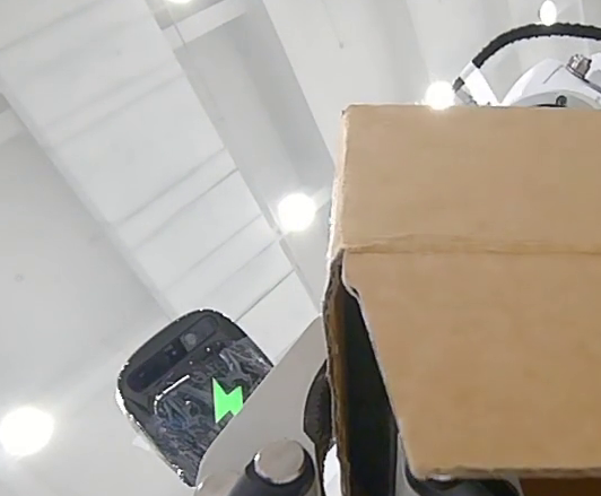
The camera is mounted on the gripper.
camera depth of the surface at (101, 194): 356.1 cm
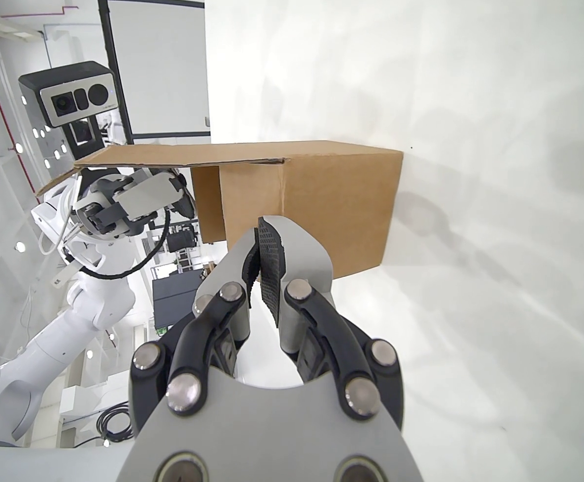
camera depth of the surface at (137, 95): 63.7 cm
